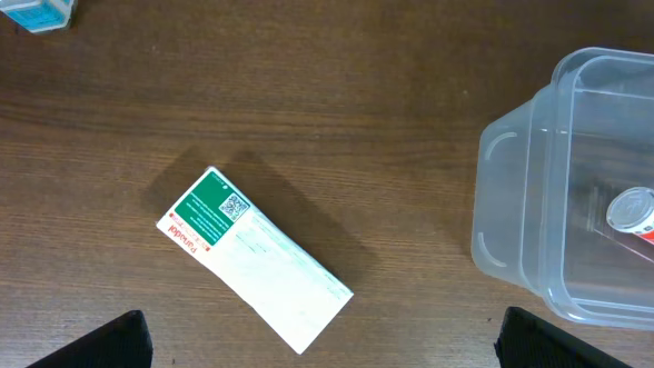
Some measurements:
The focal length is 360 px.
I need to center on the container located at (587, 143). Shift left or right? right
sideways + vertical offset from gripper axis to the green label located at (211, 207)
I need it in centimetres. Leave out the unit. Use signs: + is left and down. (+7.1, +2.9)
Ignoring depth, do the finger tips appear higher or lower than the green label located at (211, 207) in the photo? lower
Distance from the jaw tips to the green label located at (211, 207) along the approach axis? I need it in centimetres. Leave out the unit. 12.7
